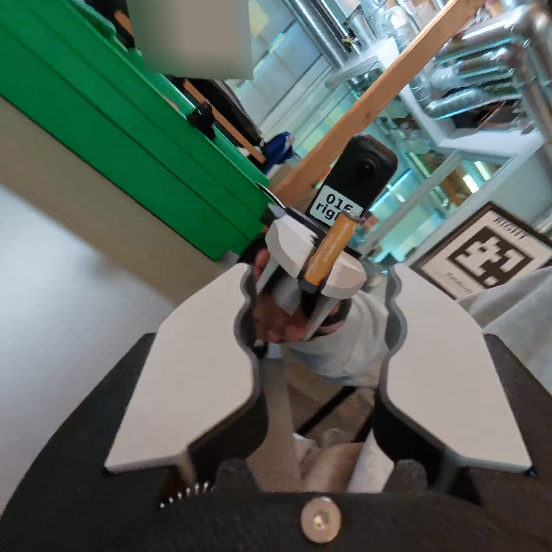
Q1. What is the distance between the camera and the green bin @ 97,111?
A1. Around 35.4 centimeters.

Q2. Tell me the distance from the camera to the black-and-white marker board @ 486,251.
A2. Around 81.7 centimeters.

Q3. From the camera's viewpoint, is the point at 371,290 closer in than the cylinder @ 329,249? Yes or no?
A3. No.

